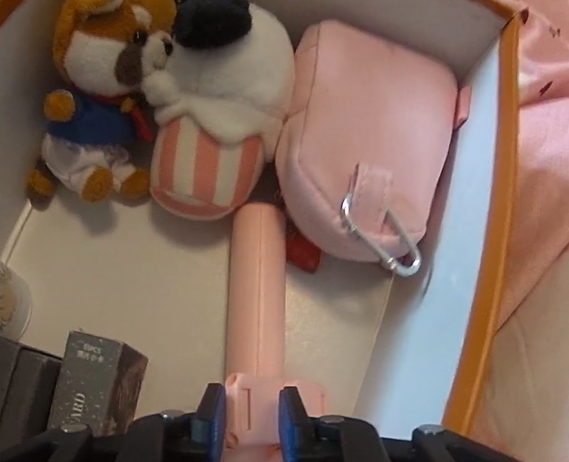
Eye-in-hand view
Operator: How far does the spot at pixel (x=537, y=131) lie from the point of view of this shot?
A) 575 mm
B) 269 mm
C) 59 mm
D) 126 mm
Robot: B
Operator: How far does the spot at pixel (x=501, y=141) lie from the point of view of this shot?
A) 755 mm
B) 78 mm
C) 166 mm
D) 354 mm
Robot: C
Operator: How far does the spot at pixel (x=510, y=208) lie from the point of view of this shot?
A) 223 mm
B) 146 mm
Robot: B
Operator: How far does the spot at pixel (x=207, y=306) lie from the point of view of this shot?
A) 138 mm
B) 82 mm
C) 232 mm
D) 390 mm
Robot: C
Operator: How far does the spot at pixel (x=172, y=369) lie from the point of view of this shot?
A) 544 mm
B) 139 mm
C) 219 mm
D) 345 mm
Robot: C
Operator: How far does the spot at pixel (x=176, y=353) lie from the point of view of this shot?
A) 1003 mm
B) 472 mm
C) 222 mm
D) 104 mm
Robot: C
